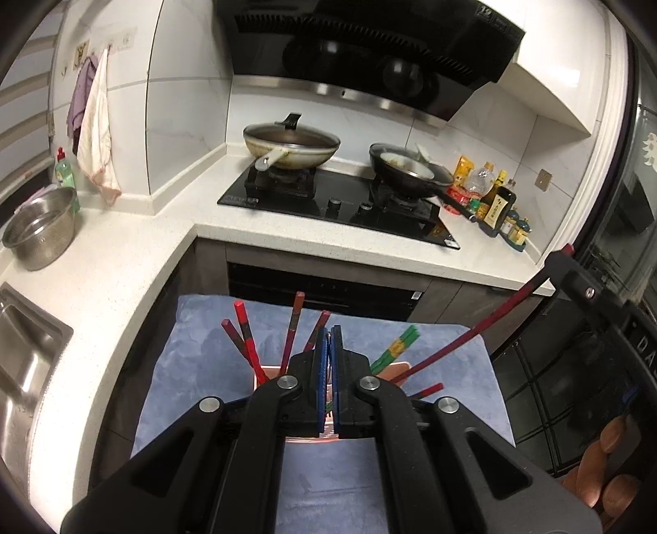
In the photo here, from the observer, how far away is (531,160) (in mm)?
904

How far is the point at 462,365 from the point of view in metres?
0.475

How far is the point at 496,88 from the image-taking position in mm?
761

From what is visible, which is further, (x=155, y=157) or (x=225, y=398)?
(x=155, y=157)

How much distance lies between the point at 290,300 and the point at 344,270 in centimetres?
19.9

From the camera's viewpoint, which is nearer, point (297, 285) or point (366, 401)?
point (366, 401)

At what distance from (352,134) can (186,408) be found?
108.8cm

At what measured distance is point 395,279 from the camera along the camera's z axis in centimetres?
71.2

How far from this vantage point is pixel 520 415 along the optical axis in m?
0.861

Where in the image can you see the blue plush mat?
[205,369]

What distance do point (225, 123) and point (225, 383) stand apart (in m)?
1.018

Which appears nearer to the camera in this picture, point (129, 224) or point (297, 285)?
point (129, 224)

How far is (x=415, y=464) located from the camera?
4.5 cm

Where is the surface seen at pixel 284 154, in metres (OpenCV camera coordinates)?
(-0.124, -0.314, 0.650)

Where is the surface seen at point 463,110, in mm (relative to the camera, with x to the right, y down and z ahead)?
(609, -708, 863)

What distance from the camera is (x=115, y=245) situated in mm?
438

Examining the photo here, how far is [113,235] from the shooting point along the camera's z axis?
0.459 meters

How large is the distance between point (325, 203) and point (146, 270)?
1.796ft
